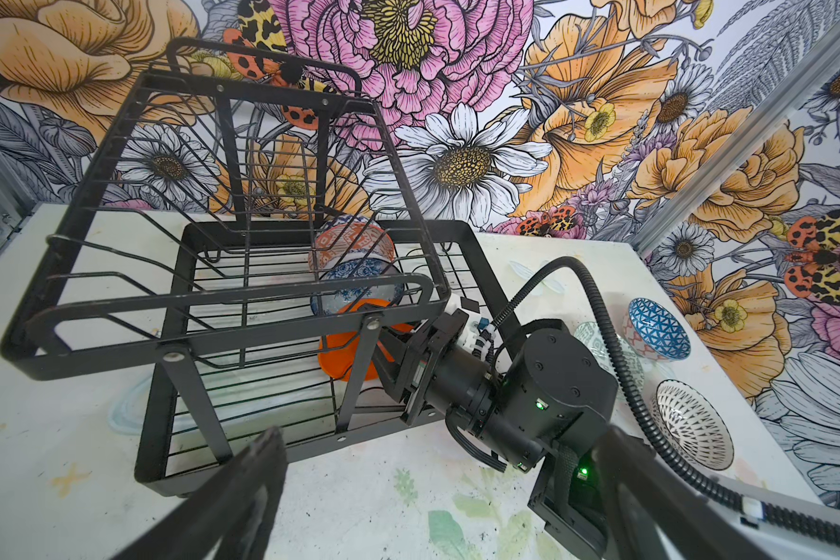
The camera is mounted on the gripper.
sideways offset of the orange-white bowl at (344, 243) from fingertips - Left by 127 mm.
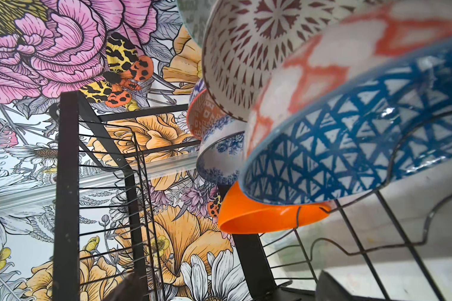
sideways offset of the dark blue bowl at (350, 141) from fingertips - Right by 84 mm.
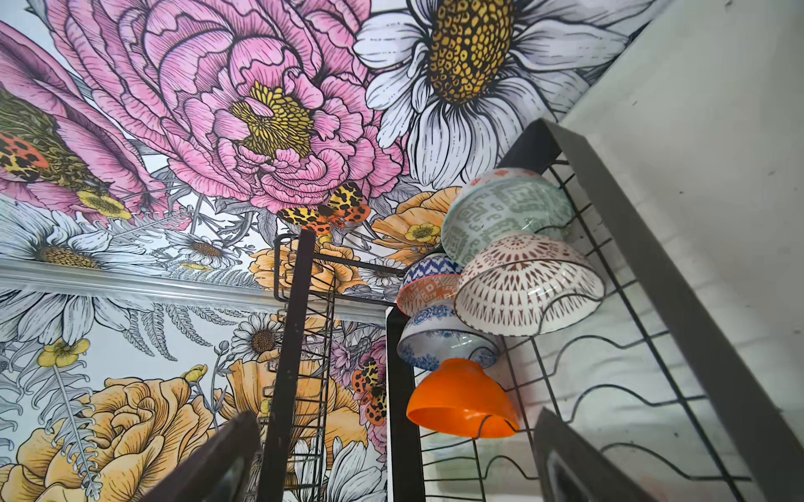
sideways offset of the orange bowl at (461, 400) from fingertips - Right by 60 mm.
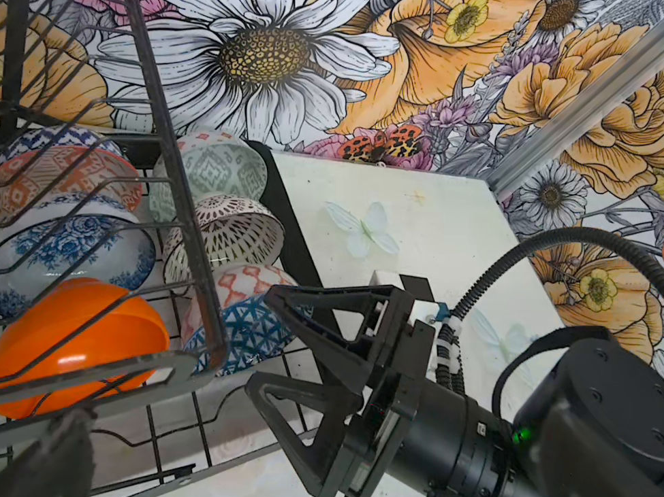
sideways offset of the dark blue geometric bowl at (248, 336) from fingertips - Left by 65 mm.
